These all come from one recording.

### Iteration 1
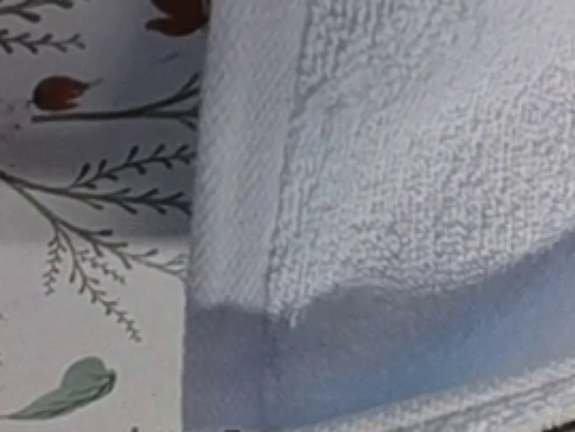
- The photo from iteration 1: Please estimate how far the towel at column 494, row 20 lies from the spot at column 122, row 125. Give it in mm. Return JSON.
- {"value_mm": 67}

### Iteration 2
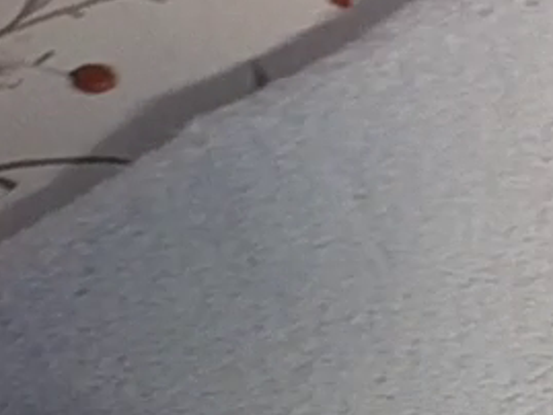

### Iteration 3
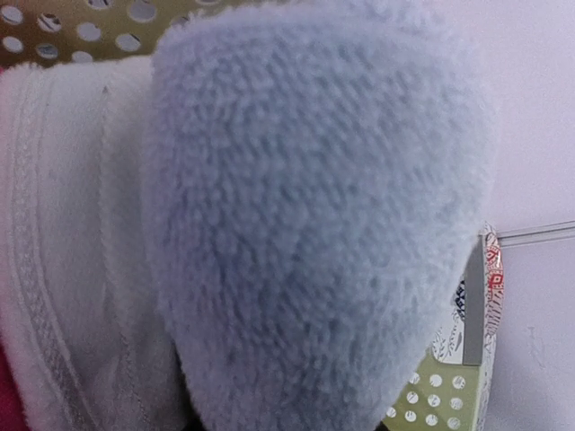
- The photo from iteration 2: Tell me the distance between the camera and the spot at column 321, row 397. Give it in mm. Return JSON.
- {"value_mm": 127}
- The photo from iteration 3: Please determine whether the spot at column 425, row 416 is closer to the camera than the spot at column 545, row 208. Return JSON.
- {"value": true}

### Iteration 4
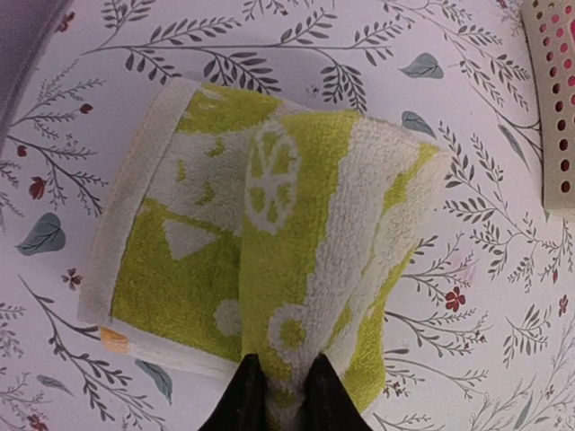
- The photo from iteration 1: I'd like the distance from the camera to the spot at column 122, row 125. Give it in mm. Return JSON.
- {"value_mm": 119}
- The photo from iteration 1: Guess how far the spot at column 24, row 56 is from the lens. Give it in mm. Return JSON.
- {"value_mm": 106}

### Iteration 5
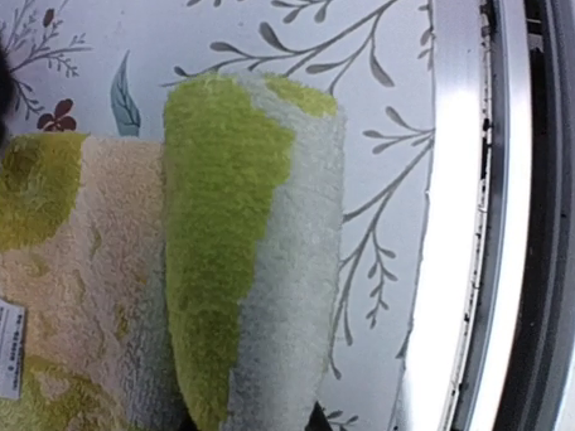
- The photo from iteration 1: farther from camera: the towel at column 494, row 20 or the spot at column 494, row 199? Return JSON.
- {"value": "spot at column 494, row 199"}
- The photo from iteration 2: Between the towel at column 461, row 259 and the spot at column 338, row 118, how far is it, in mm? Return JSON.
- {"value_mm": 37}

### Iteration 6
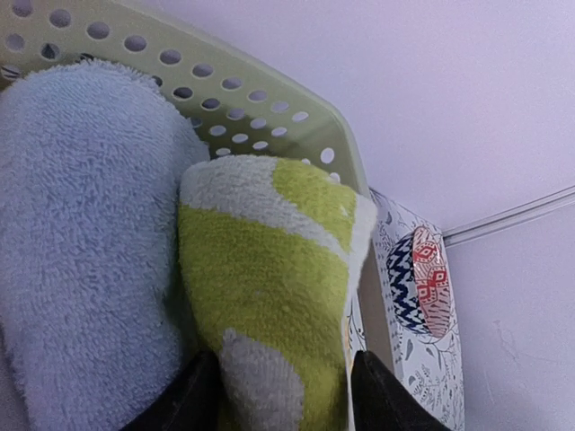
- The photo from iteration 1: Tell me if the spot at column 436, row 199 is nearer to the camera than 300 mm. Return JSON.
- {"value": true}
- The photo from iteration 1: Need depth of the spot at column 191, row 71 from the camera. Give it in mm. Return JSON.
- {"value_mm": 118}
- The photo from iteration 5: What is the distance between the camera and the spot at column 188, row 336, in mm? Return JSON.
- {"value_mm": 78}
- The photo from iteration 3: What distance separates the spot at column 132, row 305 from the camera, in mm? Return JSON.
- {"value_mm": 57}
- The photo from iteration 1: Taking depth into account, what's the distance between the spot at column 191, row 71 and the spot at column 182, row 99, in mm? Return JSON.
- {"value_mm": 5}
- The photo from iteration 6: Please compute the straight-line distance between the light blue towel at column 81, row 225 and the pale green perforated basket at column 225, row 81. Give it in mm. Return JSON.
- {"value_mm": 82}
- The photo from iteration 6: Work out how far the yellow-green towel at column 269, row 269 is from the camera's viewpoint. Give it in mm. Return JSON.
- {"value_mm": 79}
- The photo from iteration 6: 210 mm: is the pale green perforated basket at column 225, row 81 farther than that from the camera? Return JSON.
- {"value": false}
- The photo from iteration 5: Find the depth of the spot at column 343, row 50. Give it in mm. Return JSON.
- {"value_mm": 118}
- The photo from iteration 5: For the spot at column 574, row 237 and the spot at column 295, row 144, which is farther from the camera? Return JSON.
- {"value": "spot at column 574, row 237"}
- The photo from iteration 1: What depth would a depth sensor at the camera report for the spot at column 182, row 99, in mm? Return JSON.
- {"value_mm": 120}
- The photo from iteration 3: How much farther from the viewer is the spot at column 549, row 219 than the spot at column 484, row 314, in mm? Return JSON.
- {"value_mm": 315}
